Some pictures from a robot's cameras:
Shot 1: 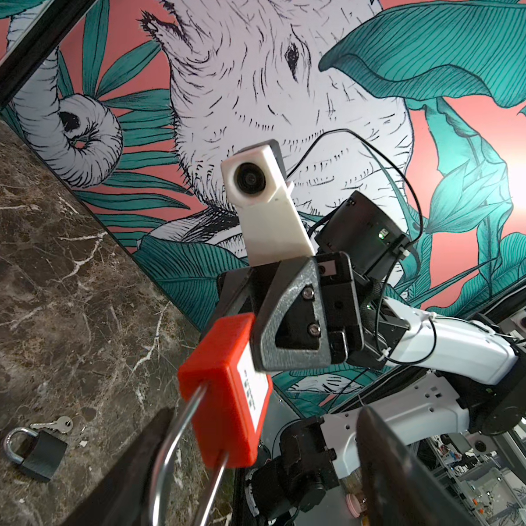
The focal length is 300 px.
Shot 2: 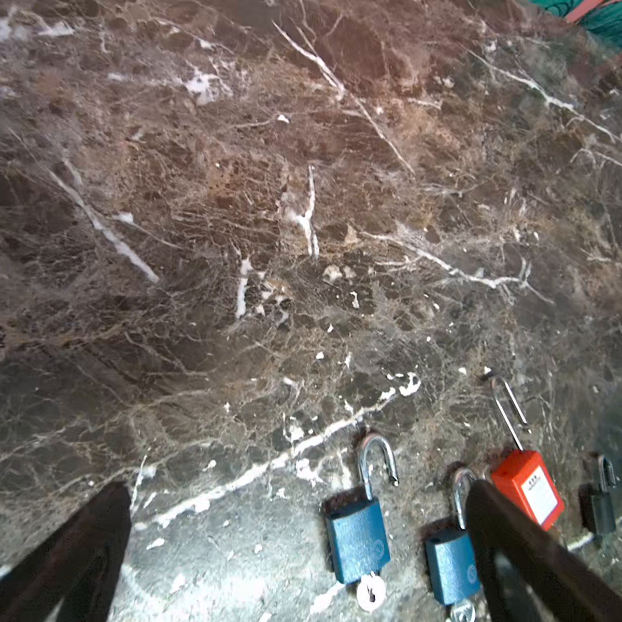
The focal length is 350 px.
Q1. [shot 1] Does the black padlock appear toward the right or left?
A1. left

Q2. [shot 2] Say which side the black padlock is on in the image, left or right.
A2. right

